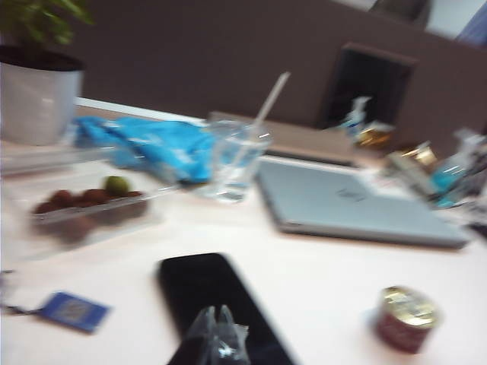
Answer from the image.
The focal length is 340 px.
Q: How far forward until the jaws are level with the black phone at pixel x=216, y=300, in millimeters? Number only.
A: 161
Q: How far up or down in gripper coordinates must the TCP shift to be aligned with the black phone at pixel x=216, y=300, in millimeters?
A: 169 down
